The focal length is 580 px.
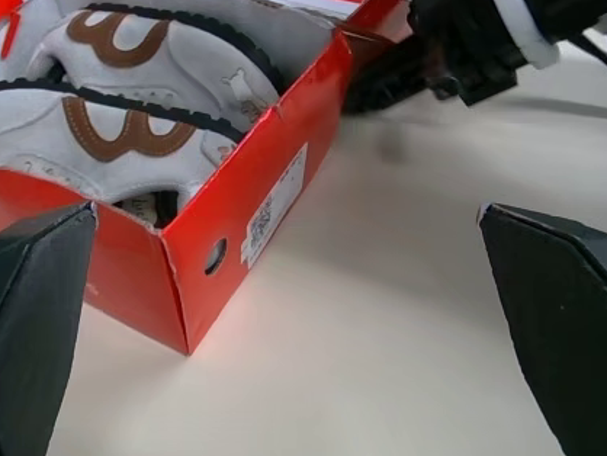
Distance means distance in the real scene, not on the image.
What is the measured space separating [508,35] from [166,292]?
0.197 meters

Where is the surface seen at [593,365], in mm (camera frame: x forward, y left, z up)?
(76, -36, -17)

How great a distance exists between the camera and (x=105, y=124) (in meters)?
0.264

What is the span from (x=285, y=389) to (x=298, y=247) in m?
0.073

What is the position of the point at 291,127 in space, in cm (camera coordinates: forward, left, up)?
(26.0, 0.6, 4.6)

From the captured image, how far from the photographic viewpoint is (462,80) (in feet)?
0.966

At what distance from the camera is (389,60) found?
12.28 inches

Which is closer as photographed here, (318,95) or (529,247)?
(529,247)

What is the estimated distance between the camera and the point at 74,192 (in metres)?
0.201

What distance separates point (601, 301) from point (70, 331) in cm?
7.3

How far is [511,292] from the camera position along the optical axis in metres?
0.098

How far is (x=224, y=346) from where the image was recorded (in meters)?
0.253

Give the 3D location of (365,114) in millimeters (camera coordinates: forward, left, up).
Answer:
(349, -37, 69)

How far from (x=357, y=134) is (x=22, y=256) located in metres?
0.282

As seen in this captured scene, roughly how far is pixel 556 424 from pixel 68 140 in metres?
0.244

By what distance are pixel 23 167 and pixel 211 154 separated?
9.5 centimetres

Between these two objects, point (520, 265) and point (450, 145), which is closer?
point (520, 265)

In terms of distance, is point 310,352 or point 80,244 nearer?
point 80,244

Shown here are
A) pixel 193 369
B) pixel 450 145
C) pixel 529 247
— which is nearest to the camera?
pixel 529 247

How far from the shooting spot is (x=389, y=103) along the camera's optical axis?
334mm

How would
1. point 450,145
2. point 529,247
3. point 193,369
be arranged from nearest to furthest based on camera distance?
1. point 529,247
2. point 193,369
3. point 450,145

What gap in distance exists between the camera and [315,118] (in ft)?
0.937

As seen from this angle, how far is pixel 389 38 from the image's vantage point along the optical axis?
0.315 m
